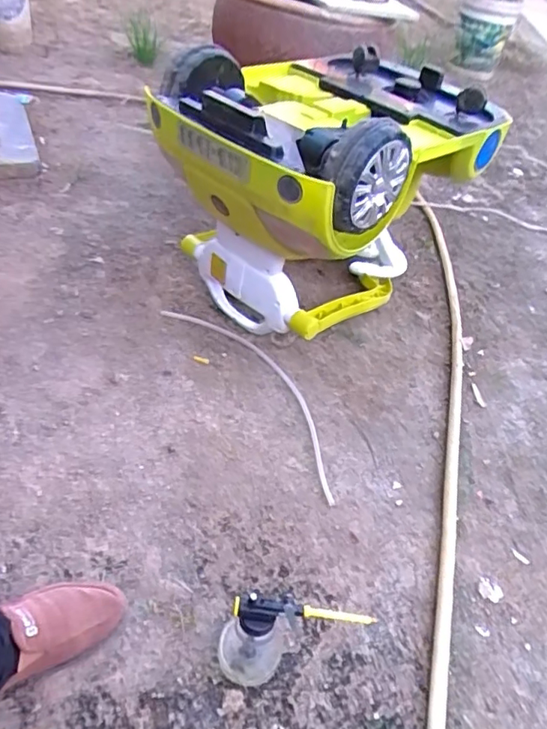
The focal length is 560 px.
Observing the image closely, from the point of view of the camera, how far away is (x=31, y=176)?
1659 millimetres

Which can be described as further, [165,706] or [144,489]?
[144,489]

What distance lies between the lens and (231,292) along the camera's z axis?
1.127 m

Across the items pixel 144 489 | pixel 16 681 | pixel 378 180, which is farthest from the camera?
pixel 144 489

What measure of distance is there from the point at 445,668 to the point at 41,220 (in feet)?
4.496

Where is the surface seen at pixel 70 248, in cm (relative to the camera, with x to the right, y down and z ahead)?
(-49.4, -28.2, 136.7)

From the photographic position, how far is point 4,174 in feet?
5.445

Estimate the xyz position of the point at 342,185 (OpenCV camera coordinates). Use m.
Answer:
(0.095, -0.245, 0.766)

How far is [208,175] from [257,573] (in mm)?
625

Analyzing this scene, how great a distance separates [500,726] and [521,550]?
25.6 centimetres

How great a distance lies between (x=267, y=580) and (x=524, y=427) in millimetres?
550

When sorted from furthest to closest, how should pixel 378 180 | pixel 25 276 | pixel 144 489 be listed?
pixel 25 276, pixel 144 489, pixel 378 180

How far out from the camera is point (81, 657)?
2.311 feet

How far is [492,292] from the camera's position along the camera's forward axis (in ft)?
4.196

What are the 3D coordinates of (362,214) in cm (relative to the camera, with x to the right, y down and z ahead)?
(13.1, -22.1, 82.5)

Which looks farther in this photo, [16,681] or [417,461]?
[417,461]

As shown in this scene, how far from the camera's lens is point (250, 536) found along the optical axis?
2.770 ft

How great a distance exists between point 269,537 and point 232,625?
0.142 m

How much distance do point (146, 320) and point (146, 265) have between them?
0.208 meters

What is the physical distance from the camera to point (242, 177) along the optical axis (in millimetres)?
831

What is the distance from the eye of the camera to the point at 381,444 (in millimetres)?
974

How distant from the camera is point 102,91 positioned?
1.968m

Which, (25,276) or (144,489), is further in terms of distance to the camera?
(25,276)
